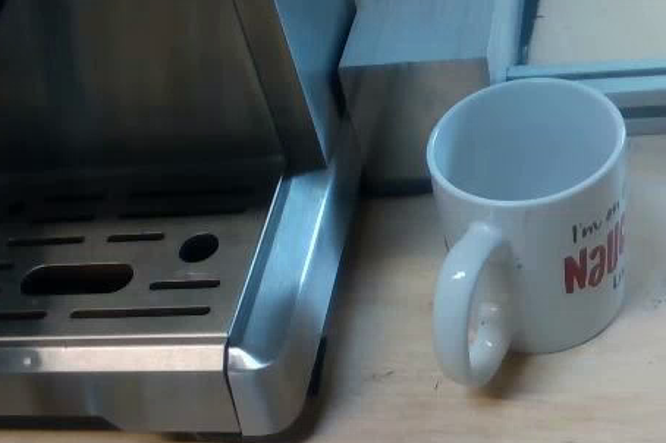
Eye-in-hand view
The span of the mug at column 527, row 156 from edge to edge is 8 cm.
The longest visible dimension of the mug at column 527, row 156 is 12 cm.
